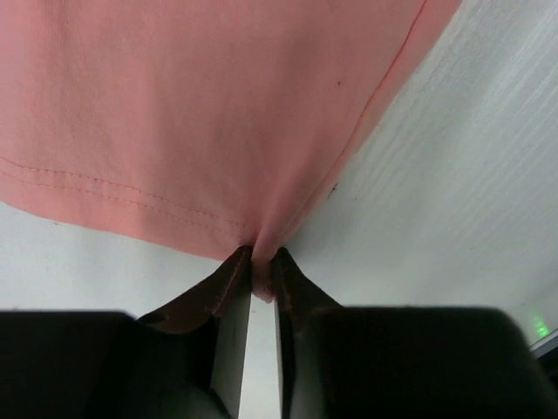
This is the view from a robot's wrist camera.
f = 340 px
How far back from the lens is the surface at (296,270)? About 4.4 in.
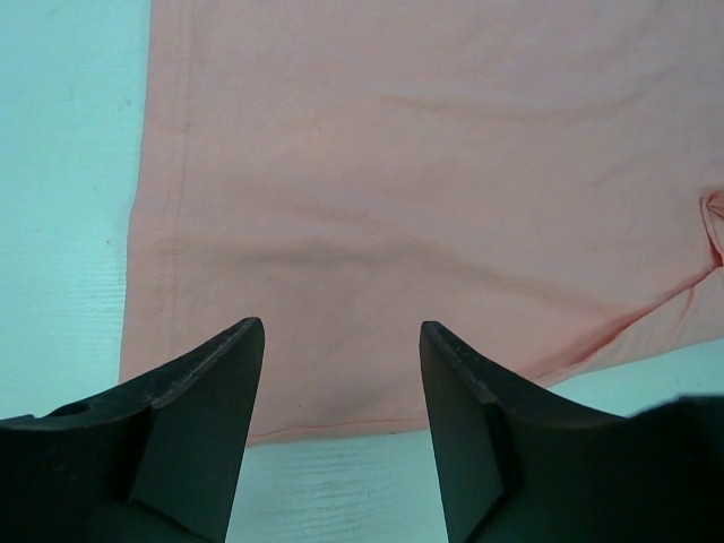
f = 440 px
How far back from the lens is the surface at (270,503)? About 9.0 in.
